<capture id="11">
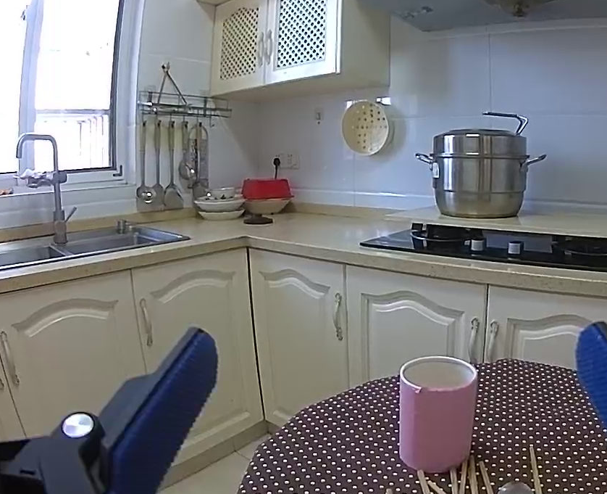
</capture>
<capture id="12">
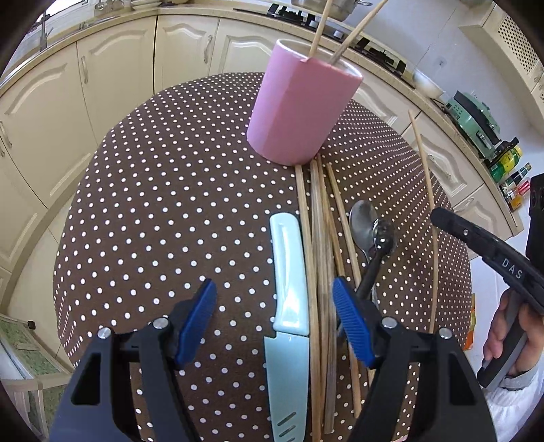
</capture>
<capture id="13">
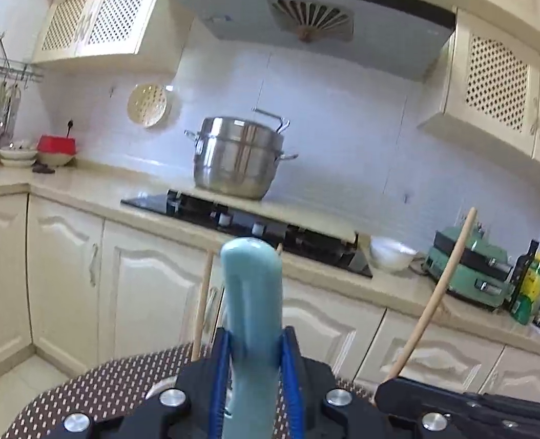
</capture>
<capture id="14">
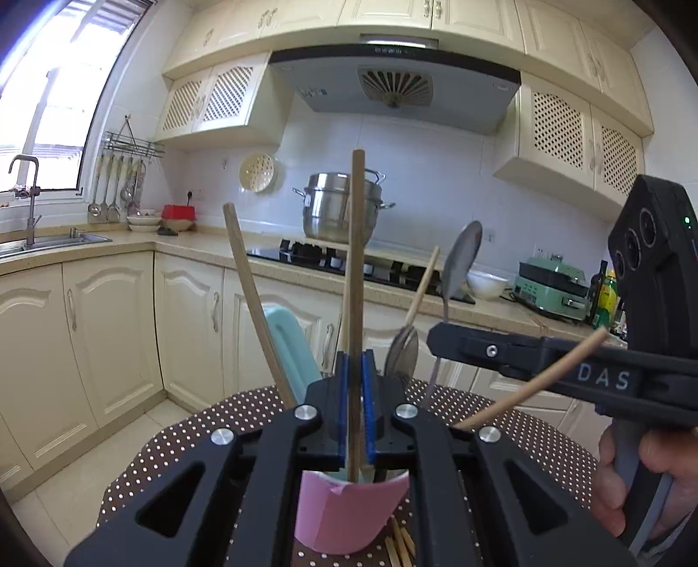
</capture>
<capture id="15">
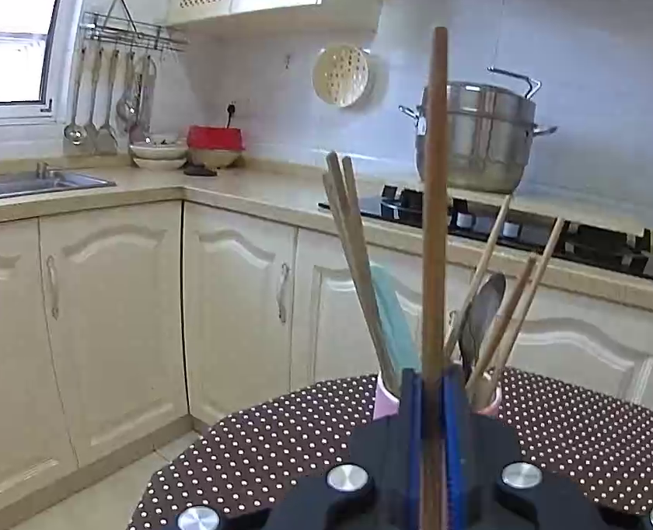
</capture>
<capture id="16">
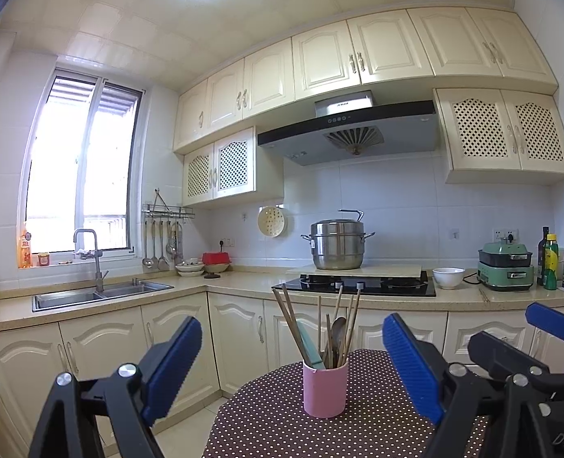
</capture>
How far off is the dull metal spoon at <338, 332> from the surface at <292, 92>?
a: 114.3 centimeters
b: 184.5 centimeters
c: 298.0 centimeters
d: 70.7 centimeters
a
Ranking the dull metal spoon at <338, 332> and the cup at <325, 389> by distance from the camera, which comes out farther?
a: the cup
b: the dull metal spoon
b
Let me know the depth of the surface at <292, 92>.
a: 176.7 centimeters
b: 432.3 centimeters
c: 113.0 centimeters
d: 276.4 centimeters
c
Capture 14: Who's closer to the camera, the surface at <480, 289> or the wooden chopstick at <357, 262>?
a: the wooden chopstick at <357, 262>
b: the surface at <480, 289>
a
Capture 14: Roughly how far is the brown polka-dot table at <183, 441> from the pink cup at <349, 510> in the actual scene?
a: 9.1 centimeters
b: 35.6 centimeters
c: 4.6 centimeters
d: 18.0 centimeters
d
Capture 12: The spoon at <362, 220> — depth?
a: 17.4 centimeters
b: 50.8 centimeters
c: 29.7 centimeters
a
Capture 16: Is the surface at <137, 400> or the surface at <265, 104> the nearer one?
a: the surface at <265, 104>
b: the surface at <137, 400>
b
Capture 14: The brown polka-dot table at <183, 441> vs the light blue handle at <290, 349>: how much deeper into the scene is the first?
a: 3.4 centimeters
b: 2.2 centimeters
a
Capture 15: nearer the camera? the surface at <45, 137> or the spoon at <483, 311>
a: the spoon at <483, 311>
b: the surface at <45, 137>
a
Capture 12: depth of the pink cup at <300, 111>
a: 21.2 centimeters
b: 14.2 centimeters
b
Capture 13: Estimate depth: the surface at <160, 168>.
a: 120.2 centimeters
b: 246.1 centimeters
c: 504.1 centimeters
a
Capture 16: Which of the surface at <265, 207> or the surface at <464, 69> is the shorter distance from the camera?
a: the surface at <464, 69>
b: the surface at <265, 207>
a
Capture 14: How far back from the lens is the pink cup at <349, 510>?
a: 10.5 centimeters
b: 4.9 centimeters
a
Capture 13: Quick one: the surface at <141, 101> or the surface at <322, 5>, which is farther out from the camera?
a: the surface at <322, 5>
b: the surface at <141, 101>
b
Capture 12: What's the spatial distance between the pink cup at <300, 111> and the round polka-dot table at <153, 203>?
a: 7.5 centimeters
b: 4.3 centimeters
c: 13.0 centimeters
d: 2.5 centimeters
c
